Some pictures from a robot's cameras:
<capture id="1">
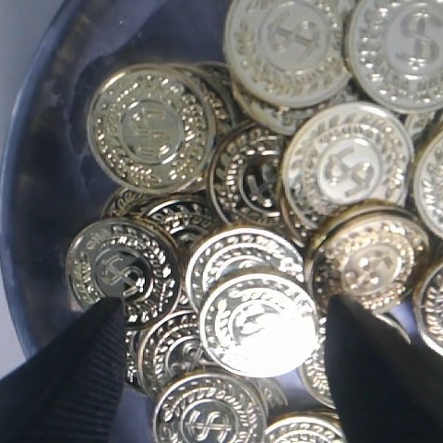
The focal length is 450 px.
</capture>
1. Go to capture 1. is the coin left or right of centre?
right
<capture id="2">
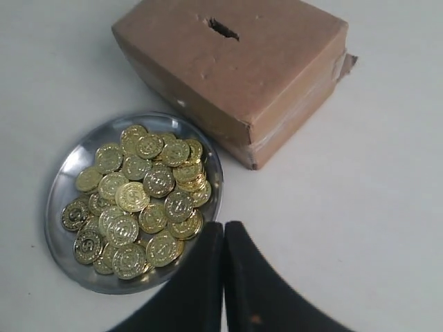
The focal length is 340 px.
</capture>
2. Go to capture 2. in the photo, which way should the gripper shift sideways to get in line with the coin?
left
